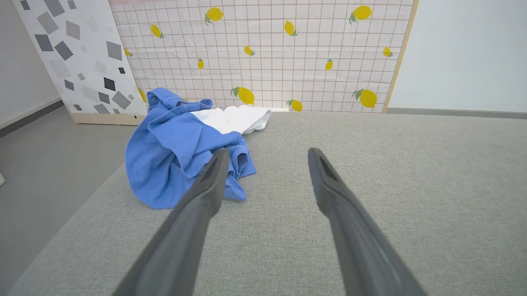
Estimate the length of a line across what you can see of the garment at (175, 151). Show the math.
Physical size ~ 18.2 cm
Edge pixels: (128, 142), (255, 168)
Size in pixels = sqrt((255 - 128)**2 + (168 - 142)**2) = 130 px
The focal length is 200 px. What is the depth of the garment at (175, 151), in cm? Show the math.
Depth = focal length * physical size / size in pixels = 200 * 18.2 / 130 = 28.0 cm
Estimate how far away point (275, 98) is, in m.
0.98
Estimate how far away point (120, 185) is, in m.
0.32
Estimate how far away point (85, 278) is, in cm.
20.4
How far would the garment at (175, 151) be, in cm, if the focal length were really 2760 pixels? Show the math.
Depth = focal length * physical size / size in pixels = 2760 * 18.2 / 130 = 386.4 cm
